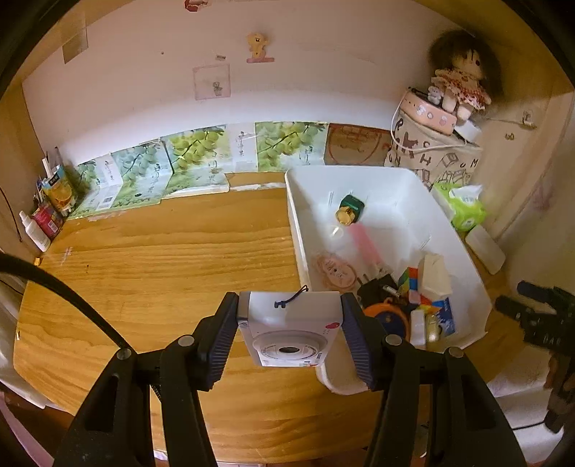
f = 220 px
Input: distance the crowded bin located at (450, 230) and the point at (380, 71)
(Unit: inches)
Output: Around 13.1 inches
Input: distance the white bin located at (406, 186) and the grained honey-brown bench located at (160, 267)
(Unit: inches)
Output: Around 17.8 inches
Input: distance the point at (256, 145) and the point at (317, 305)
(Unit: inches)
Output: Around 16.9 inches
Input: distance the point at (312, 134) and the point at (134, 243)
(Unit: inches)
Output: Around 16.5 inches
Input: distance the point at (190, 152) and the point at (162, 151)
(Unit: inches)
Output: Around 2.6 inches
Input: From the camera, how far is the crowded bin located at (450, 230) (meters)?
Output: Around 0.272 meters
